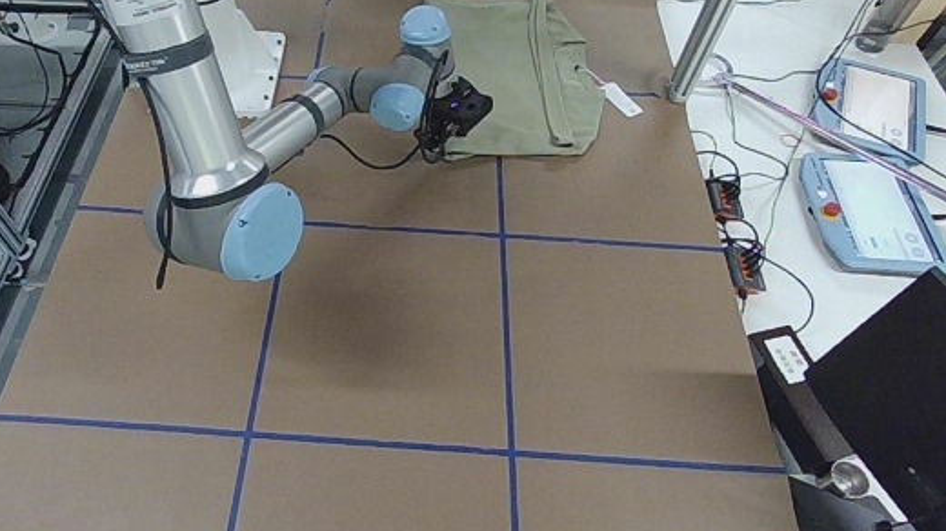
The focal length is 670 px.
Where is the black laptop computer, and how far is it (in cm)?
(895, 379), 85.8 cm
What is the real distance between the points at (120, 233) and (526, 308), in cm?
74.2
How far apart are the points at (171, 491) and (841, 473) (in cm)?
103.9
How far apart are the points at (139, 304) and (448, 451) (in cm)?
57.4
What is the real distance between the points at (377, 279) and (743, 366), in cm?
61.5
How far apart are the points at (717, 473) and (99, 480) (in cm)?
90.5
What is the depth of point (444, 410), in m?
1.047
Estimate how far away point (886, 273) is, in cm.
130.2
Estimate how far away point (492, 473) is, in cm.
98.8
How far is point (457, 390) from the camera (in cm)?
106.3
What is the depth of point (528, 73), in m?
1.481
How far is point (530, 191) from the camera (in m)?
1.300
